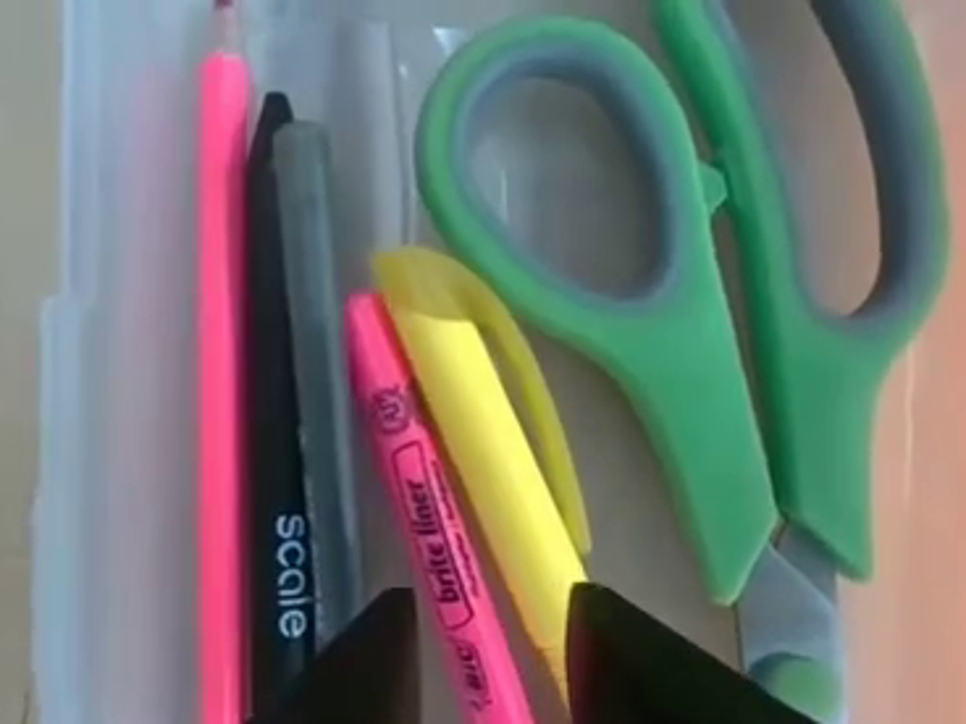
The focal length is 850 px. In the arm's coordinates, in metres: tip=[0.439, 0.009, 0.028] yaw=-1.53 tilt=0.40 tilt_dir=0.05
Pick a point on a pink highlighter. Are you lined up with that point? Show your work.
Pink highlighter: at (444, 604)
Going straight down, the gripper lands at: (481, 605)
Offset right in the image ≈ -0.006 m
Offset up in the image ≈ 0.000 m
Image right, in the arm's axes = (cos(yaw), sin(yaw)) = (cos(-1.53), sin(-1.53)) = (0.041, -0.999)
Image up, in the arm's axes = (-sin(yaw), cos(yaw)) = (0.999, 0.041)
Move = offset right × image right + offset up × image up = -0.006 × (0.041, -0.999) + 0.000 × (0.999, 0.041) = (0.000, 0.006) m
Goal = tip + move = (0.439, 0.009) + (0.000, 0.006) = (0.439, 0.015) m
Length of the move = √(0.000² + 0.006²) = 0.006 m
Lined up (within 0.02 m)? 0.006 < 0.02, so yes
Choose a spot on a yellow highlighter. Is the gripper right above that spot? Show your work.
Yellow highlighter: at (502, 449)
Going straight down, the gripper lands at: (481, 605)
Offset right in the image ≈ 0.003 m
Offset up in the image ≈ 0.023 m
Image right, in the arm's axes = (cos(yaw), sin(yaw)) = (cos(-1.53), sin(-1.53)) = (0.041, -0.999)
Image up, in the arm's axes = (-sin(yaw), cos(yaw)) = (0.999, 0.041)
Move = offset right × image right + offset up × image up = 0.003 × (0.041, -0.999) + 0.023 × (0.999, 0.041) = (0.023, -0.002) m
Goal = tip + move = (0.439, 0.009) + (0.023, -0.002) = (0.462, 0.007) m
Length of the move = √(0.023² + (-0.002)²) = 0.023 m
Lined up (within 0.02 m)? 0.023 ≥ 0.02, so no
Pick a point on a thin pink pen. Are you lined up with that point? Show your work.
Thin pink pen: at (224, 394)
Going straight down, the gripper lands at: (481, 605)
Offset right in the image ≈ -0.039 m
Offset up in the image ≈ 0.031 m
Image right, in the arm's axes = (cos(yaw), sin(yaw)) = (cos(-1.53), sin(-1.53)) = (0.041, -0.999)
Image up, in the arm's axes = (-sin(yaw), cos(yaw)) = (0.999, 0.041)
Move = offset right × image right + offset up × image up = -0.039 × (0.041, -0.999) + 0.031 × (0.999, 0.041) = (0.029, 0.040) m
Goal = tip + move = (0.439, 0.009) + (0.029, 0.040) = (0.468, 0.049) m
Length of the move = √(0.029² + 0.040²) = 0.049 m
Lined up (within 0.02 m)? 0.049 ≥ 0.02, so no
